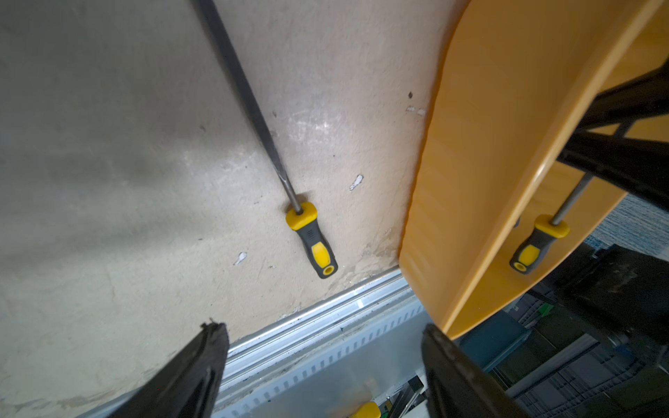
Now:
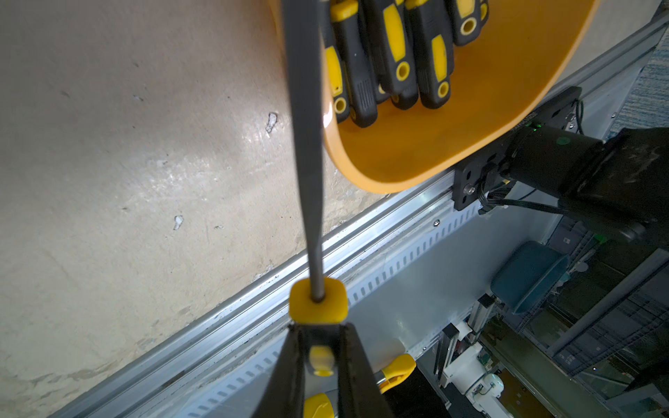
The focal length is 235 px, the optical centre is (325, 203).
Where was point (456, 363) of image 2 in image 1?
[411, 413]
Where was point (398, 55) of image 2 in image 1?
moved
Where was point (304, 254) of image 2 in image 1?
[329, 301]
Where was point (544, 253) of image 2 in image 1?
[511, 326]
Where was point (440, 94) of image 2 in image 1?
moved
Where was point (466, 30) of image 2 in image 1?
moved
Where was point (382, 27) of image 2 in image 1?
moved
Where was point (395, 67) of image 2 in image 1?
moved
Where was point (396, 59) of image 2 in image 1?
moved
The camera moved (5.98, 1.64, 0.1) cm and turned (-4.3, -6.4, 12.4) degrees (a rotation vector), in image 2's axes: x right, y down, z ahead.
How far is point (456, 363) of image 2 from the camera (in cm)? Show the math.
In image 1: (411, 413)
Lens distortion: small, but non-square pixels can throw off triangulation
Estimated depth ≈ 71.3 cm
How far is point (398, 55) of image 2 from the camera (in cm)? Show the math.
In image 1: it moved, so can't triangulate
Estimated depth ≈ 11.5 cm
